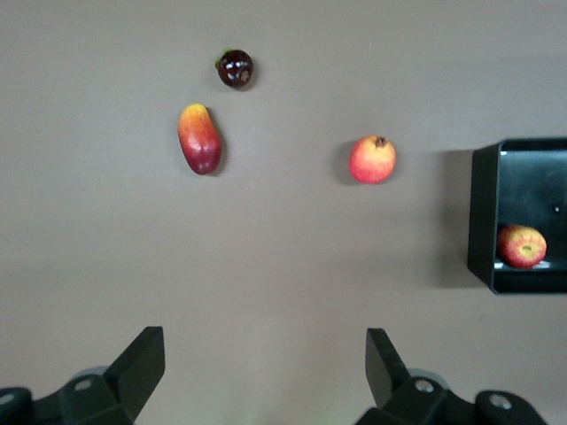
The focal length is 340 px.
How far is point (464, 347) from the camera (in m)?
0.652
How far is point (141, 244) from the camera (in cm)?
66.8
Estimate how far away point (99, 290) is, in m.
0.687
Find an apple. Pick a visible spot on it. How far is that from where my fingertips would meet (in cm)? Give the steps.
Where the fingertips would meet: pixel (264, 346), depth ≈ 16.4 cm
Apple: pixel (522, 247), depth ≈ 55.5 cm
Forward = object depth - fingertip depth = 55.5 - 16.4 = 39.1 cm
Right of the fingertips ≈ 39.5 cm
Down from the fingertips ≈ -1.1 cm
Total distance = sqrt(forward^2 + right^2 + down^2) = sqrt(39.1^2 + 39.5^2 + (-1.1)^2) = 55.6 cm
